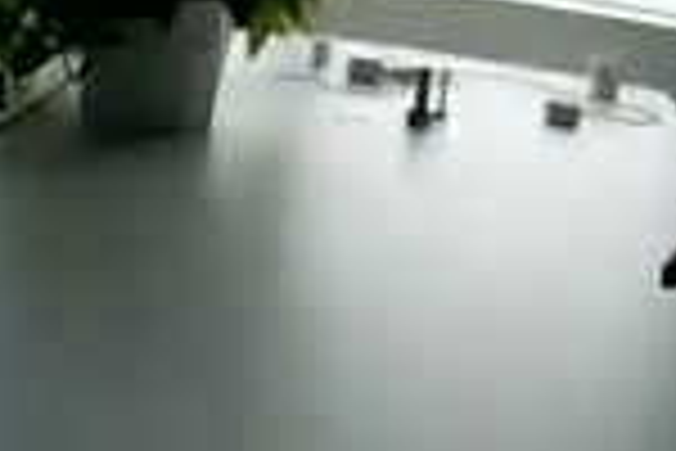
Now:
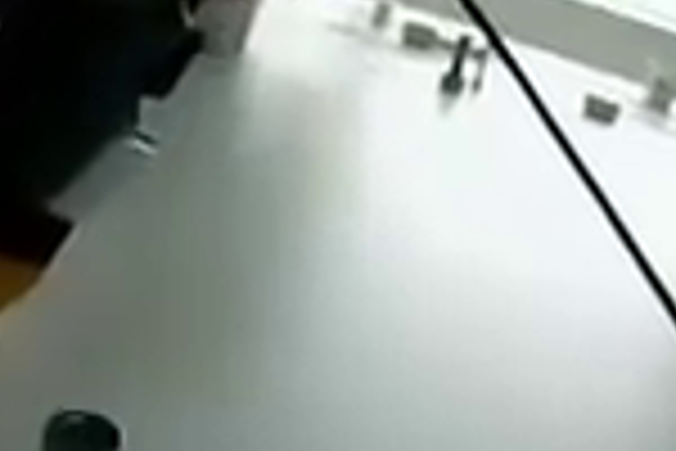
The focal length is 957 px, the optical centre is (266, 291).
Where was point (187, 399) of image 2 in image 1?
out of view
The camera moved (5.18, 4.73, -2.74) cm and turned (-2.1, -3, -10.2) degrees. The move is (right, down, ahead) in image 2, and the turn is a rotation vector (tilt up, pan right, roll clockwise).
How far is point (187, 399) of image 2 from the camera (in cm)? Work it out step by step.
Match in image 1: out of view, so can't triangulate
Depth by eye ≈ 30.5 cm
